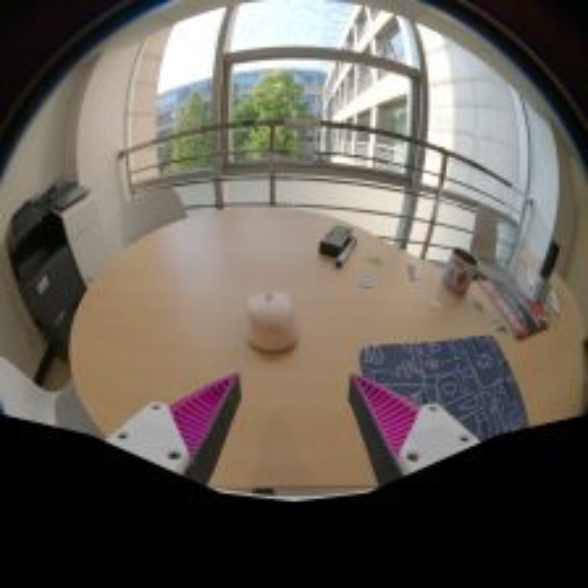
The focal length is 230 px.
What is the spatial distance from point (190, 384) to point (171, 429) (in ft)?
0.650

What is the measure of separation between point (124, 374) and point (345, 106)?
1.847 meters

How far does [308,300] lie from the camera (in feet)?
1.266

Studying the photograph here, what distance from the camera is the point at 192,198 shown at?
1.675 metres

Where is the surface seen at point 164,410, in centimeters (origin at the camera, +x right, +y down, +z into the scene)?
(-6.4, 5.7, 8.7)

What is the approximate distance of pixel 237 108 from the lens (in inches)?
48.79

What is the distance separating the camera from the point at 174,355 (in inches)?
11.12

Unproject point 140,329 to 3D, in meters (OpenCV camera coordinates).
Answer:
(-0.254, 0.060, 0.314)

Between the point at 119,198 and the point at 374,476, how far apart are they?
7.634 feet

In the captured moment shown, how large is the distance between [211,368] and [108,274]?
1.412 ft

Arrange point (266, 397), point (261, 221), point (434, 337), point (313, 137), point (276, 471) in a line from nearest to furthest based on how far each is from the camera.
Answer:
point (276, 471) → point (266, 397) → point (434, 337) → point (261, 221) → point (313, 137)

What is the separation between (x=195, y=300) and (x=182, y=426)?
32.2 centimetres

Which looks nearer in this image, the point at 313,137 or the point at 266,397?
the point at 266,397

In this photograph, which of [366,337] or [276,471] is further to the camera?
[366,337]

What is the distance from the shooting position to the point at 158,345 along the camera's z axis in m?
0.293

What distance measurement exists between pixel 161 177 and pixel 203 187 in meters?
0.446

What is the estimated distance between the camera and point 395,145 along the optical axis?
1.333 meters

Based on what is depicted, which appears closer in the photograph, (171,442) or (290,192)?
(171,442)

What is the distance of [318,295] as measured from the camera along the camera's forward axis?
0.397 meters

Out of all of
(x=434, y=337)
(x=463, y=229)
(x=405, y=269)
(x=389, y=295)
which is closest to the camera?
(x=434, y=337)

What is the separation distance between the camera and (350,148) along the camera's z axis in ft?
4.547

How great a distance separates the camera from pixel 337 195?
1.598m

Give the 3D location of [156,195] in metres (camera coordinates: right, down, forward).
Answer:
(-0.709, -0.501, 0.940)
